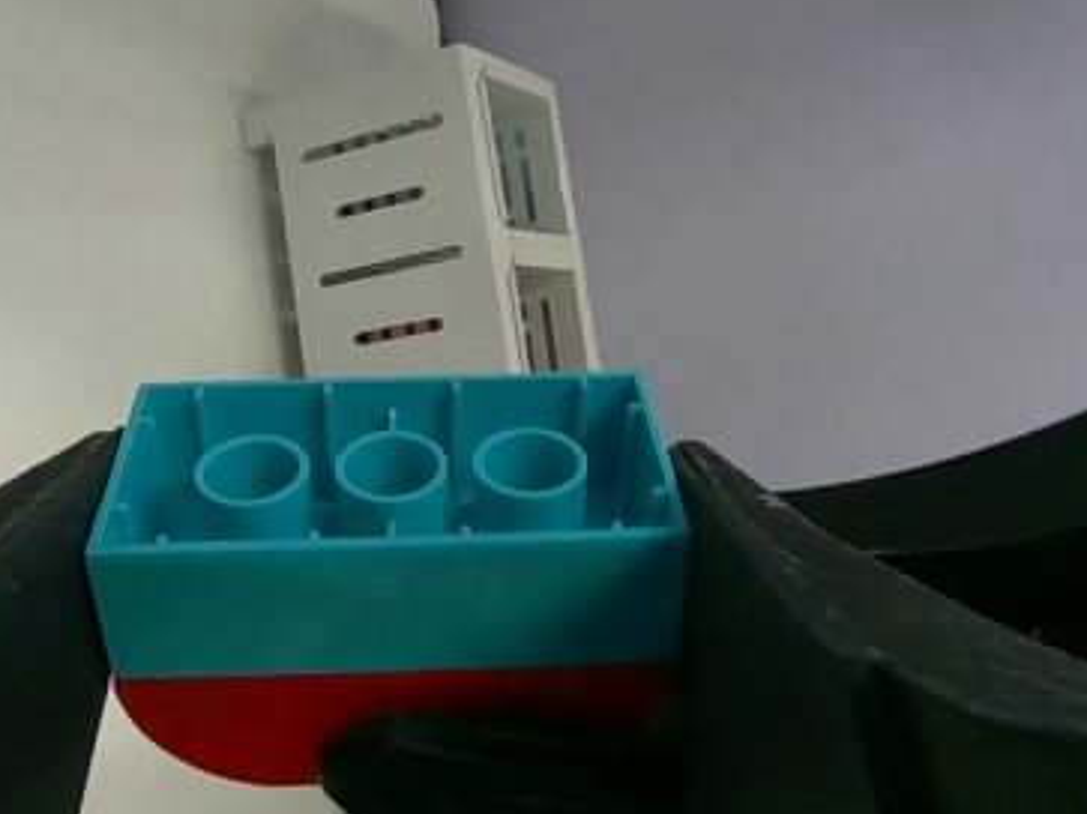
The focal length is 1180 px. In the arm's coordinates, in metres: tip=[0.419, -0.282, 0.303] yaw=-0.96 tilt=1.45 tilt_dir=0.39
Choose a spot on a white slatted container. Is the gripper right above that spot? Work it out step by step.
White slatted container: at (420, 169)
Going straight down, the gripper lands at: (388, 462)
Error right in the picture ~ 0.272 m
Error up in the picture ~ 0.246 m
Picture right, in the arm's axes = (cos(yaw), sin(yaw)) = (cos(-0.96), sin(-0.96)) = (0.574, -0.819)
Picture up, in the arm's axes = (-sin(yaw), cos(yaw)) = (0.819, 0.574)
Move = error right * picture right + error up * picture up = 0.272 * (0.574, -0.819) + 0.246 * (0.819, 0.574) = (0.358, -0.082) m
New position = tip + move = (0.419, -0.282) + (0.358, -0.082) = (0.777, -0.364) m
Distance to move = sqrt(0.358**2 + (-0.082)**2) = 0.367 m
Lined up (within 0.02 m)? 0.367 >= 0.02, so no
